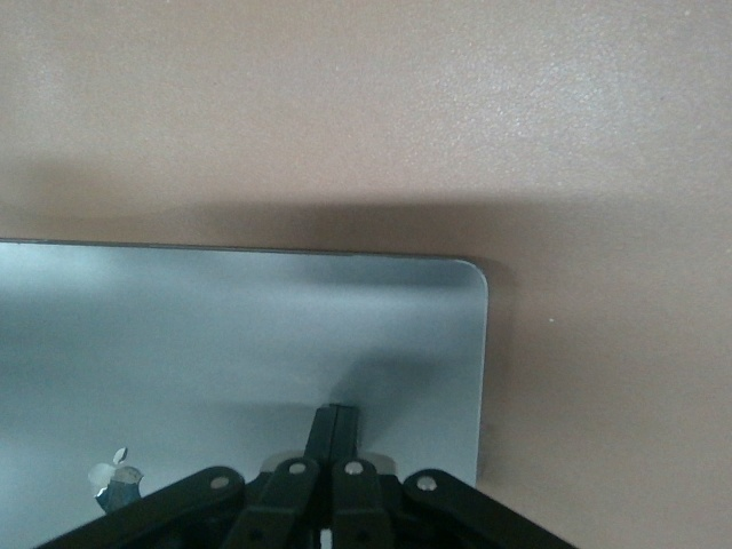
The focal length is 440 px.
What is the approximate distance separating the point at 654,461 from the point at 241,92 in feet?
0.605

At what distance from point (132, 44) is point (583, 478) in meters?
0.218

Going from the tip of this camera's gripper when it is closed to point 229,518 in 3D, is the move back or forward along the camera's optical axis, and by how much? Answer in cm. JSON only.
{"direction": "back", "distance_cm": 5.8}

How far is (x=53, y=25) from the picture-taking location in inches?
6.27

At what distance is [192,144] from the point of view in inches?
6.18

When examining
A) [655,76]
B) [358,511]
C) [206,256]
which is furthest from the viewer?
[206,256]

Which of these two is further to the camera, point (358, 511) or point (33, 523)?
point (33, 523)

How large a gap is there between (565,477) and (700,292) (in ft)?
0.247

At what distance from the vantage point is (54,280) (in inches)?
6.84

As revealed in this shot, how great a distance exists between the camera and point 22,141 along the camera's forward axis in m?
0.173

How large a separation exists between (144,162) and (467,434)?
0.151 metres

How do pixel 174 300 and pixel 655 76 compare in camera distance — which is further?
pixel 174 300

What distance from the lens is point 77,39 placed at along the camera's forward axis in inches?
6.23

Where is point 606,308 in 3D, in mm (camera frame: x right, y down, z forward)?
(74, 10, 138)

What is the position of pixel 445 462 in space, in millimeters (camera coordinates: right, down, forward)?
(26, 64, 152)

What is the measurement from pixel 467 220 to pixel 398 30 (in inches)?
2.42

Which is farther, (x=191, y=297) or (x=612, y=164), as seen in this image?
(x=191, y=297)

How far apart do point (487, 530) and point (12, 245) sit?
0.649ft

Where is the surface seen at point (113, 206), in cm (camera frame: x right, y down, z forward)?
(-9.9, -2.7, 17.0)

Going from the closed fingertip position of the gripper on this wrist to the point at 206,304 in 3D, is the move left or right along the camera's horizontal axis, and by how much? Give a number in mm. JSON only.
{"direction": "left", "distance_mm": 48}

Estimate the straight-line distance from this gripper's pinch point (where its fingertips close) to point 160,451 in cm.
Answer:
7.8

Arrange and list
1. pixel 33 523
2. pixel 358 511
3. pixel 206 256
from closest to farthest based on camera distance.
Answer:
pixel 358 511, pixel 206 256, pixel 33 523

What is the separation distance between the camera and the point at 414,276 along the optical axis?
140 millimetres

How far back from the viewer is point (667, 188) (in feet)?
0.415

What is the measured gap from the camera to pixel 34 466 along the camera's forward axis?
0.201 m

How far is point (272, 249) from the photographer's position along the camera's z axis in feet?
0.504

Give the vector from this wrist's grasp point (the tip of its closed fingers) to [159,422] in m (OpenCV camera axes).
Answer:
(-0.074, -0.001, 0.013)
